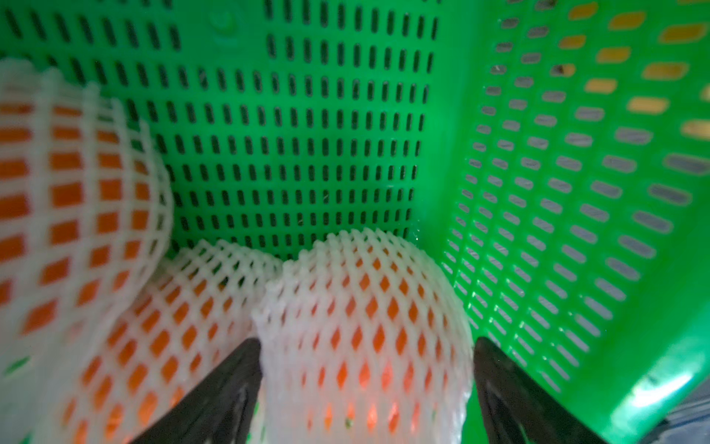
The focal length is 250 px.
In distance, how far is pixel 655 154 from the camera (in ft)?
0.207

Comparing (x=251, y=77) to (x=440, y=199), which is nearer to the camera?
(x=251, y=77)

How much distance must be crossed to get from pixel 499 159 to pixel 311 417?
0.111 m

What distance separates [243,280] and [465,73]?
128 millimetres

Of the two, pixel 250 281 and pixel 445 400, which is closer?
pixel 445 400

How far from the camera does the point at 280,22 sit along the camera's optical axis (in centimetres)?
9.0

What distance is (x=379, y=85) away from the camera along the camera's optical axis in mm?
106

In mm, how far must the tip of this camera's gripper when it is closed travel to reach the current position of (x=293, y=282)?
37

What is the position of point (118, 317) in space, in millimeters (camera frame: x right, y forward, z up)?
(-80, 82, -32)

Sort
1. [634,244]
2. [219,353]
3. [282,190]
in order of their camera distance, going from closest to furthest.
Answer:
[634,244]
[219,353]
[282,190]

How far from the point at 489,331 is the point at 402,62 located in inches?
4.82

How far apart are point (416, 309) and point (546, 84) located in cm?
8.5

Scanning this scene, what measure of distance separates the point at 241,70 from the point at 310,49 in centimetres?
2.7

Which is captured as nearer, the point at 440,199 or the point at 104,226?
the point at 104,226

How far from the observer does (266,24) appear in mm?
89

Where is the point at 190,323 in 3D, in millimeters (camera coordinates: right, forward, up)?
(-60, 88, -36)

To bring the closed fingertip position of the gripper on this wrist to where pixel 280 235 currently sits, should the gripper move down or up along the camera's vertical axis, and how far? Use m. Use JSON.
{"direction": "up", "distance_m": 0.040}

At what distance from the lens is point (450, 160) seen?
0.125 metres

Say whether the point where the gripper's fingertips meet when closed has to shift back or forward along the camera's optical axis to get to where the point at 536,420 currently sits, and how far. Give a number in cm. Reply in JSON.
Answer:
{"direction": "back", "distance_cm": 3.4}

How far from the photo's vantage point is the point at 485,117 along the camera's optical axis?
105mm

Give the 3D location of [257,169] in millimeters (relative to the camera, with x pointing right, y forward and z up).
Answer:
(-46, 110, 19)

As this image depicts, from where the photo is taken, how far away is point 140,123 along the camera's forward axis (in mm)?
92

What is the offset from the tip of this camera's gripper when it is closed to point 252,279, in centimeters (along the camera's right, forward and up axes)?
(-4.8, 1.3, 2.4)

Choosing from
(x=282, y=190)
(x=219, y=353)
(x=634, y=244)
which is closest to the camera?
(x=634, y=244)

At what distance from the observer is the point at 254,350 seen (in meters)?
0.090

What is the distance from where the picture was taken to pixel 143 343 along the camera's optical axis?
0.266 ft

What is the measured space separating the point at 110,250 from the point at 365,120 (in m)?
0.100
